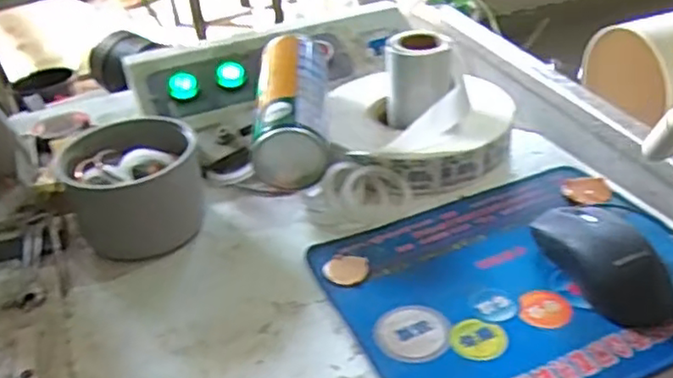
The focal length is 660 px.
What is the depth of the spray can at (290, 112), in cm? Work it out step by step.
Edges: (290, 35), (289, 190)
Physical size ≈ 14.2 cm
Size in pixels = sqrt((290 - 289)^2 + (190 - 35)^2) = 155 px
Depth = focal length * physical size / size in pixels = 660 * 14.2 / 155 = 60.5 cm
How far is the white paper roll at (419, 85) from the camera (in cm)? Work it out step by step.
Edges: (405, 31), (405, 129)
Physical size ≈ 9.0 cm
Size in pixels = 129 - 31 = 98 px
Depth = focal length * physical size / size in pixels = 660 * 9.0 / 98 = 60.6 cm
